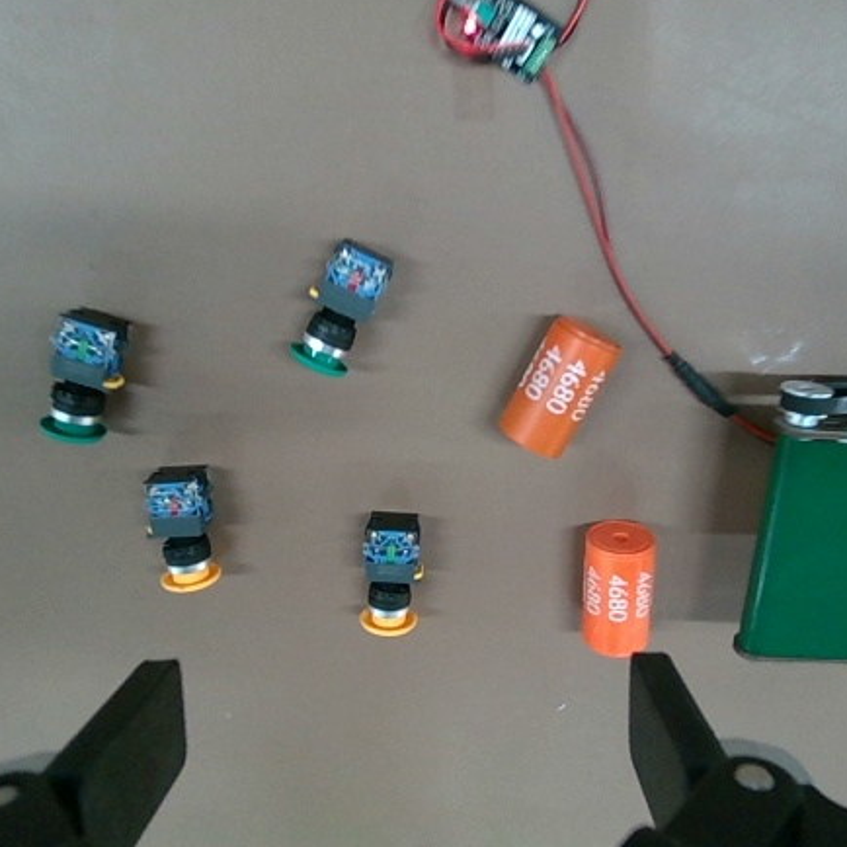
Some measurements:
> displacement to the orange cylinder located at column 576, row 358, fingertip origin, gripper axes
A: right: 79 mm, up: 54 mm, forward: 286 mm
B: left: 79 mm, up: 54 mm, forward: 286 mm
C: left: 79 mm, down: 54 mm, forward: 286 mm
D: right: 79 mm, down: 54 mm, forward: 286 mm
A
